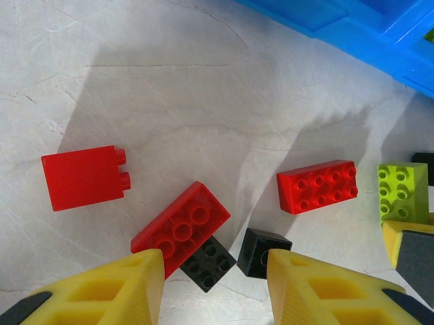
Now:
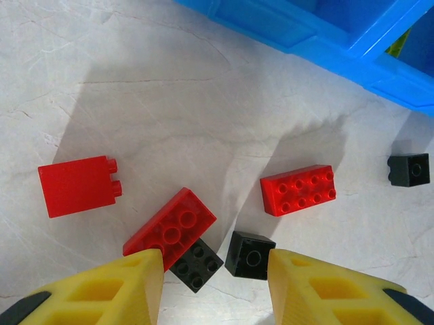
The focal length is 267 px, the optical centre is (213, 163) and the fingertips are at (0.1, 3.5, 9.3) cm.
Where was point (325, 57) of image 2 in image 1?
[354, 42]
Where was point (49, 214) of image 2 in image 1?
[53, 208]
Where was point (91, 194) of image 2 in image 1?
[98, 187]
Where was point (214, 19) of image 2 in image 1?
out of view
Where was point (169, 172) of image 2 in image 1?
[181, 165]
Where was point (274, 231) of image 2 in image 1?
[290, 229]
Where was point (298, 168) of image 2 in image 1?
[317, 164]
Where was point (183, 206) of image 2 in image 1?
[195, 201]
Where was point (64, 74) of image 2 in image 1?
[70, 56]
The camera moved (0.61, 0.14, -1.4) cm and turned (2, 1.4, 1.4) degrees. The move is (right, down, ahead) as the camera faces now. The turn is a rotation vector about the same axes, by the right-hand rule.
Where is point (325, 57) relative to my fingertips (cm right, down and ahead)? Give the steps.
Same point in image 1: (354, 42)
Lens distortion: small
Corrected for the turn = (354, 42) rotated by (-2, -1.4, -1.4) degrees = (341, 51)
Parallax in x = 341 - 325 = 16 px
Pixels from centre = 341 - 213 = 128 px
Depth = (focal length * move right - pixels from centre * move ahead) / parallax = (267 * 0.61 - 128 * (-1.4)) / 16 = (162.87 - (-179.2)) / 16 = 342.07 / 16 = 21.4 cm
Right of the camera ≈ 9.1 cm
Down from the camera ≈ -8.6 cm
From the fingertips = (right, down, depth) - fingertips = (9.1, -8.6, 21.4) - (0.1, 3.5, 9.3) = (9.0, -12.1, 12.1) cm
Between the fingers? no
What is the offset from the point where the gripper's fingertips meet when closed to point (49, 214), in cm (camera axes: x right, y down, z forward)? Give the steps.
Same point in image 1: (53, 208)
Lens distortion: small
Corrected for the turn = (53, 208) rotated by (-2, -1.4, -1.4) degrees = (44, 222)
Parallax in y = 222 - 214 = 8 px, too small to triangulate
Estimated depth ≈ 15.7 cm
Right of the camera = (x - centre x) * depth / focal length = (49 - 213) * 15.7 / 267 = -9.6 cm
Down from the camera = (y - centre y) * depth / focal length = (214 - 163) * 15.7 / 267 = 3.0 cm
From the fingertips = (right, down, depth) - fingertips = (-9.6, 3.0, 15.7) - (0.1, 3.5, 9.3) = (-9.7, -0.5, 6.4) cm
Between the fingers? no
